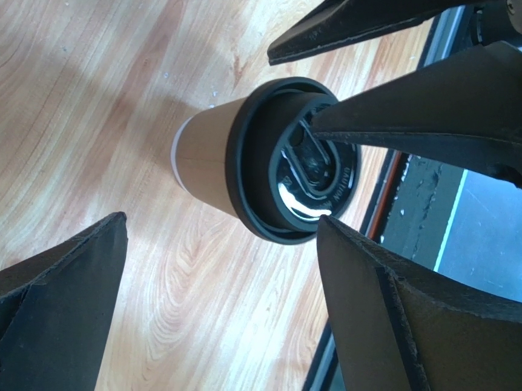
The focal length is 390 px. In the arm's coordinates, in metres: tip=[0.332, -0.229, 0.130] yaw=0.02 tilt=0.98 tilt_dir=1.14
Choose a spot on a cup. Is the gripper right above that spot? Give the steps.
Cup: at (267, 174)
Where the gripper would land: (119, 200)
Offset right in the image ~ 0.032 m
Offset up in the image ~ 0.019 m
Image right, in the arm's axes = (cos(yaw), sin(yaw)) = (cos(0.02), sin(0.02)) = (1.000, 0.020)
Image up, in the arm's axes = (-sin(yaw), cos(yaw)) = (-0.020, 1.000)
Move = offset right * image right + offset up * image up = 0.032 * (1.000, 0.020) + 0.019 * (-0.020, 1.000) = (0.032, 0.020) m
Goal = tip + move = (0.332, -0.229) + (0.032, 0.020) = (0.364, -0.209) m
Distance to move = sqrt(0.032**2 + 0.020**2) = 0.038 m
Lined up (within 0.02 m)? 0.038 >= 0.02, so no
